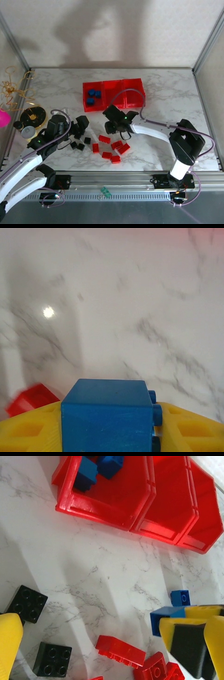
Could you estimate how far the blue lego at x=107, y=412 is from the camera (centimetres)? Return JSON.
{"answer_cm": 7.6}
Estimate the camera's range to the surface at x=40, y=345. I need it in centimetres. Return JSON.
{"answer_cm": 16.5}
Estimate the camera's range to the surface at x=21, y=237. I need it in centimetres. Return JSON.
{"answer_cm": 16.8}
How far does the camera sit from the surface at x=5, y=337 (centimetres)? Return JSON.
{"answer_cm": 17.0}
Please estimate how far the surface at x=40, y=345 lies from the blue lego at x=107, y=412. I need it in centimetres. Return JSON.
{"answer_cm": 11.2}
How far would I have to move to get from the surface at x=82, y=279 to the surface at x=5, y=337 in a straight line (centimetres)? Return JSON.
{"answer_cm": 8.9}
